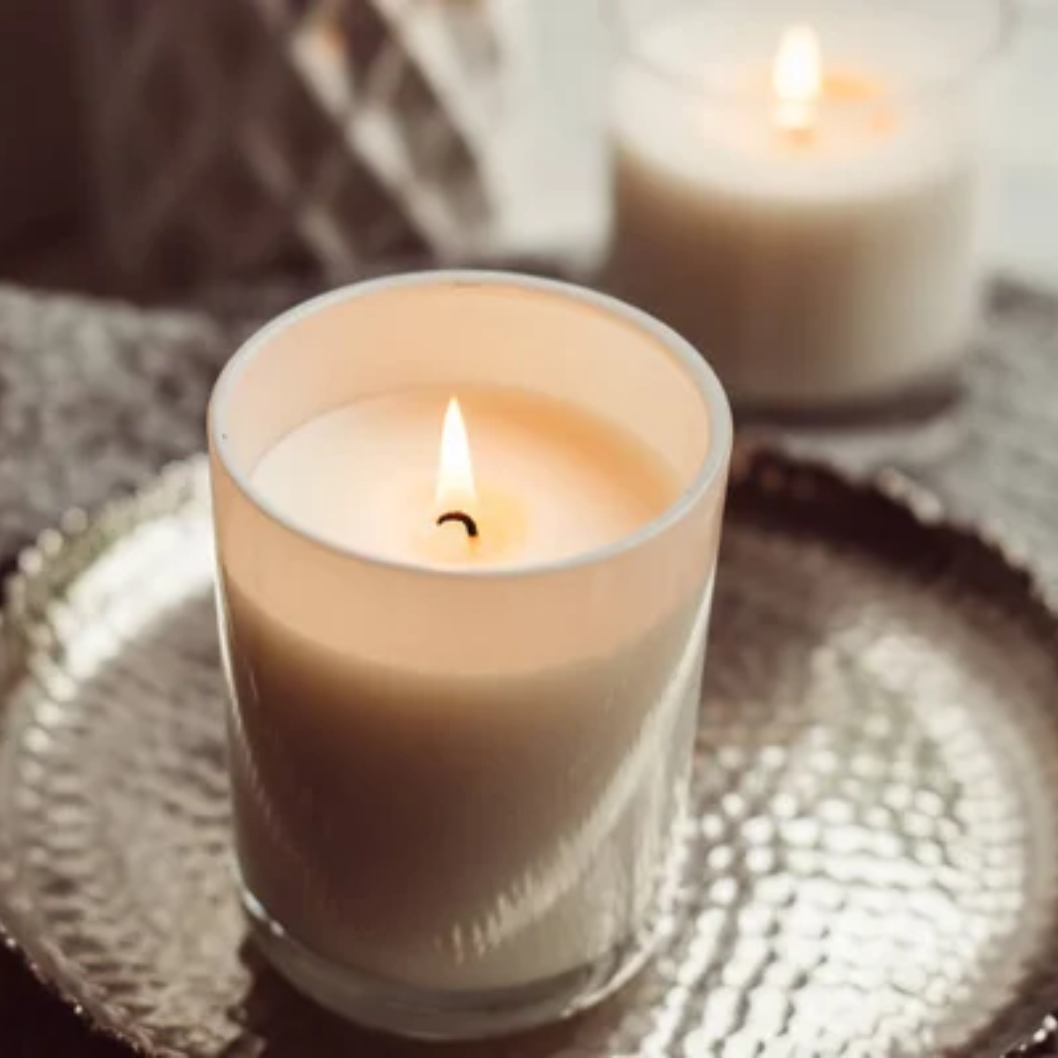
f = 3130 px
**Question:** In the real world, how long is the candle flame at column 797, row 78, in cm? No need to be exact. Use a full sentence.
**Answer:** The real-world length of the candle flame at column 797, row 78 comes to approximately 2 cm.

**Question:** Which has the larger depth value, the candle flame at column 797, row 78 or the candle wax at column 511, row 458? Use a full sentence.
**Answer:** Comparing the candle flame at column 797, row 78 with the candle wax at column 511, row 458, the object at greater depth is the candle flame.

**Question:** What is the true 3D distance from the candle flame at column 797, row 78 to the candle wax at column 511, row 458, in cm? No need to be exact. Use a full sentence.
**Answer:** The direct distance between the candle flame at column 797, row 78 and the candle wax at column 511, row 458 works out to 14 cm.

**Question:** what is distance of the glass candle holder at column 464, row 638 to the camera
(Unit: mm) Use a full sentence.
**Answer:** In camera coordinates, the glass candle holder at column 464, row 638 has a depth of 462 mm.

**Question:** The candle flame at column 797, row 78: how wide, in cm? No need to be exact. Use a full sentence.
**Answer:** The real width of the candle flame at column 797, row 78 is roughly 1 cm.

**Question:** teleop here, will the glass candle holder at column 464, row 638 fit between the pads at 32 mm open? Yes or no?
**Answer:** no

